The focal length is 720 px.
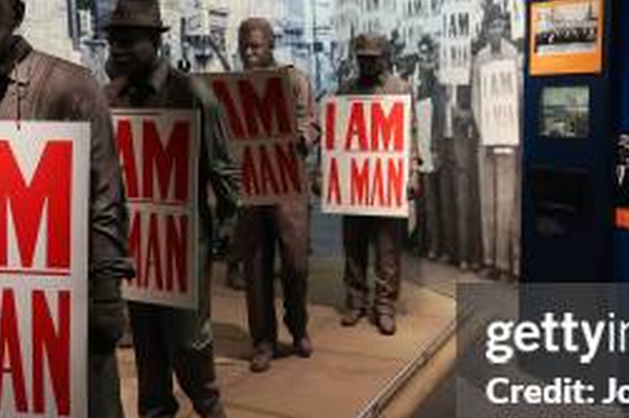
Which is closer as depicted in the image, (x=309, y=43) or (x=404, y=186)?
(x=404, y=186)

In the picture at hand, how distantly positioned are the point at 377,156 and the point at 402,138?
0.65 ft

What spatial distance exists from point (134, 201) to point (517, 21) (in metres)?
3.59

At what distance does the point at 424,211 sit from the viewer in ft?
22.0

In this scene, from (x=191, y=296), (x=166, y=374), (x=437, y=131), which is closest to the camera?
(x=191, y=296)

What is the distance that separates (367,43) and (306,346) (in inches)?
79.8

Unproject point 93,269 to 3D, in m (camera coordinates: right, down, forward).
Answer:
(-0.61, 0.16, 1.99)

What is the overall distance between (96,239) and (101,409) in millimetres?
513

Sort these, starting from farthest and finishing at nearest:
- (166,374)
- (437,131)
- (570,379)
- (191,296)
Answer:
(437,131), (570,379), (166,374), (191,296)

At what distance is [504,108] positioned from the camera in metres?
5.57

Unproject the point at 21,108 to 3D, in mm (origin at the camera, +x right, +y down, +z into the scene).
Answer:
(-791, -272, 1943)

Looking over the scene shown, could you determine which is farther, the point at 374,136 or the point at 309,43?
the point at 309,43

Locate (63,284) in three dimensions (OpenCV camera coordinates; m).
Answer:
(-0.64, 0.19, 1.86)

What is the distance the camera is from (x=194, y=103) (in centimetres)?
302

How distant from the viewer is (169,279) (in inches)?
113

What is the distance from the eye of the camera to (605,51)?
3.52m

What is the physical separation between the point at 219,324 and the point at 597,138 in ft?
10.1

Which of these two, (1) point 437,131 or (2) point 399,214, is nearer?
(2) point 399,214

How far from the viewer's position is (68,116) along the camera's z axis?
198 cm

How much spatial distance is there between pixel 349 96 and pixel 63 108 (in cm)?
295

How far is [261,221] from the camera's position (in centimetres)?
442

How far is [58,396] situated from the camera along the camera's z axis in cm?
189

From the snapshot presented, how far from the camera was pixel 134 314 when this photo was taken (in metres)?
3.18
